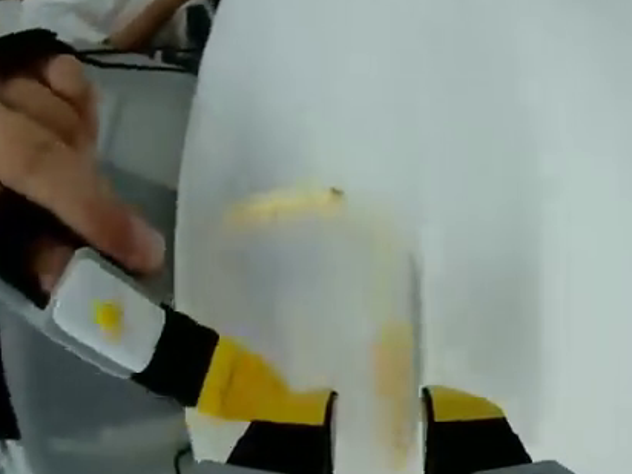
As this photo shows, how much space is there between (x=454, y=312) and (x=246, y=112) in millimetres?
235

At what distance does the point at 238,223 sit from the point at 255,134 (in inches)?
2.99

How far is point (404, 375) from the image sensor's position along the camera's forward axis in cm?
19.0

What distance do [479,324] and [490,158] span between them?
0.11m

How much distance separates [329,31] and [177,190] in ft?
0.70

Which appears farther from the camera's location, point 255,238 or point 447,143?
point 255,238

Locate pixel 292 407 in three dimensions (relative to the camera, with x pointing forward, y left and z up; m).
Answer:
(0.091, 0.009, -0.052)

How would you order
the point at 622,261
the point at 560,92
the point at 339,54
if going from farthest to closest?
1. the point at 339,54
2. the point at 560,92
3. the point at 622,261

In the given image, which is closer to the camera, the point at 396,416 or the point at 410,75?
the point at 396,416

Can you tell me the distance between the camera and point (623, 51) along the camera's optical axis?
135mm

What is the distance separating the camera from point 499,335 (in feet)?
0.55

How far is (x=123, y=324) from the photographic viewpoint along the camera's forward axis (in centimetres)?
7.0

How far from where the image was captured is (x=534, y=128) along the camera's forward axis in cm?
17.0

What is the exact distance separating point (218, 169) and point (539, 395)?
303 mm

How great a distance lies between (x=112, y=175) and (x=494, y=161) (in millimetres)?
333

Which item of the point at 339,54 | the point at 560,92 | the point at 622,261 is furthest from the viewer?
the point at 339,54

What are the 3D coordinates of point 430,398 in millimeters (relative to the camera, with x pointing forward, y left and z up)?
(90, -34, -52)

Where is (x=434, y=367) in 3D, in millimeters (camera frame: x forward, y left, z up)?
(183, -72, -83)

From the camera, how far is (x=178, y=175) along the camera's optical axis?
314 mm

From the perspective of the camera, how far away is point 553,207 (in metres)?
0.16

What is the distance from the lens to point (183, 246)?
286 mm

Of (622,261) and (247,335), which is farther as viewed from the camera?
(247,335)

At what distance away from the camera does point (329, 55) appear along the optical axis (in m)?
0.24
